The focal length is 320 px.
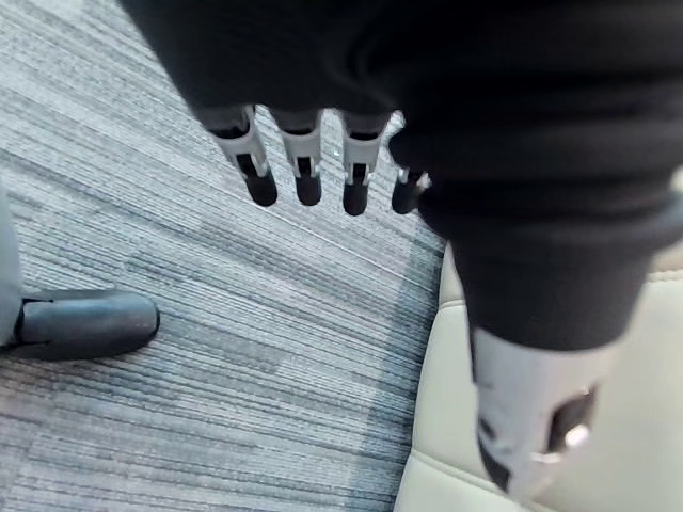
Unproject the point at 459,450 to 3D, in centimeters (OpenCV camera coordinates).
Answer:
(11.1, 18.8, 32.8)

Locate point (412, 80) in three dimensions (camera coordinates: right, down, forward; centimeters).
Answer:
(0.9, -2.7, 4.8)

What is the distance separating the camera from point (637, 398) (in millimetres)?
216

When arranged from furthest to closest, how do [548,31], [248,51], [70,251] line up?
[70,251] > [248,51] > [548,31]

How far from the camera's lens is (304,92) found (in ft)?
0.23

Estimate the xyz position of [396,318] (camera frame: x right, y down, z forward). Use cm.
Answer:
(7.4, 8.4, 51.2)

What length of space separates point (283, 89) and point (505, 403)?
8.3cm

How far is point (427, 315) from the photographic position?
541mm

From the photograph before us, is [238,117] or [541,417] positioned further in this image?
[238,117]

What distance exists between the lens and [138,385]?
1.165 ft

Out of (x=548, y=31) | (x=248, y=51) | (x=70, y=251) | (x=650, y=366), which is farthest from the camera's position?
(x=70, y=251)

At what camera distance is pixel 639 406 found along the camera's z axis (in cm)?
21.4

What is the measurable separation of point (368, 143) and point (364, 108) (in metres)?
0.07

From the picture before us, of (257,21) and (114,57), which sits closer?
(257,21)

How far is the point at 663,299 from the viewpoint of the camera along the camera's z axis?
22.5cm

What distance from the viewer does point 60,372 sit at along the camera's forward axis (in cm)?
33.1

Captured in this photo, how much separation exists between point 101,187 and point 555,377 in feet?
1.49

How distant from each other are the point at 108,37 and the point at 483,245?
0.54 metres

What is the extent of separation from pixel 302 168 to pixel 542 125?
0.14m

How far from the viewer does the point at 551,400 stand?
0.215ft

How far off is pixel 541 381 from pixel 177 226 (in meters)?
0.42

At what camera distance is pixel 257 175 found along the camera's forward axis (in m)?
0.16

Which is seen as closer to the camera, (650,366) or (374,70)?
(374,70)
